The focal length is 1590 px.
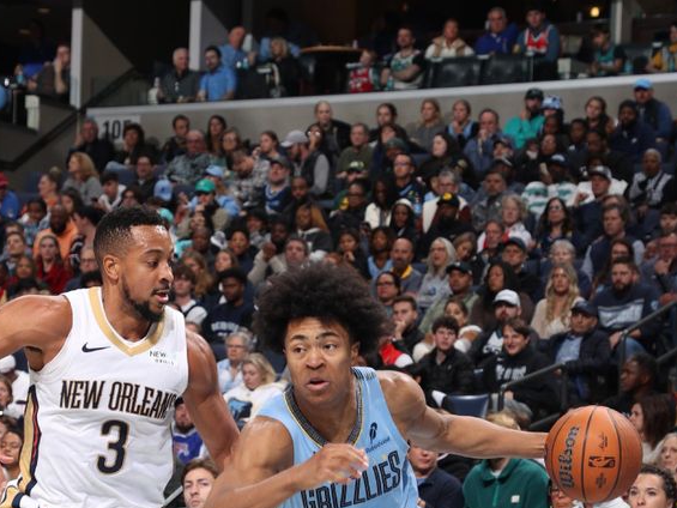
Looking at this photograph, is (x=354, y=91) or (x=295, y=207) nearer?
(x=295, y=207)

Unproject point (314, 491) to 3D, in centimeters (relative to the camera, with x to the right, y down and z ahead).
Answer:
(-8, 78, 522)

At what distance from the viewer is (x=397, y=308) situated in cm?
1294

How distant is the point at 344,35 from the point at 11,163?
6.33 metres

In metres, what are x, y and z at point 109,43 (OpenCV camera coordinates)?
(-3.55, -3.26, 24.53)

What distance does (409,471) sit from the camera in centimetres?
551

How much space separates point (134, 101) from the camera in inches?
875

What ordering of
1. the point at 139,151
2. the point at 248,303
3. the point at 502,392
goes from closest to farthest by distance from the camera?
the point at 502,392 → the point at 248,303 → the point at 139,151

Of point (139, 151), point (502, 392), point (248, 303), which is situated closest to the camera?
point (502, 392)

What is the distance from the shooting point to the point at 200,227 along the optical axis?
15914 mm

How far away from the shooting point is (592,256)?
44.4 ft

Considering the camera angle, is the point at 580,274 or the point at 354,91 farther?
the point at 354,91

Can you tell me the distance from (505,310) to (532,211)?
2535 mm

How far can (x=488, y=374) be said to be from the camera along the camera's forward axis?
1207 centimetres

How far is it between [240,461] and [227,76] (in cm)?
1628

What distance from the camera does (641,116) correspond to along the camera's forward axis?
1652 centimetres

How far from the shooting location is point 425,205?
15374mm

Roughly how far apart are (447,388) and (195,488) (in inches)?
129

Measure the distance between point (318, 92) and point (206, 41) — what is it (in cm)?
313

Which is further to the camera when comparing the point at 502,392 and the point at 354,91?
the point at 354,91

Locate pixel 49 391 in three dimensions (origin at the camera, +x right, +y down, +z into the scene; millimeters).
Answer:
(-1087, 516, 5958)

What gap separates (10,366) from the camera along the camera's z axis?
13.9m

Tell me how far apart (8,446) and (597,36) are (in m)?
12.0
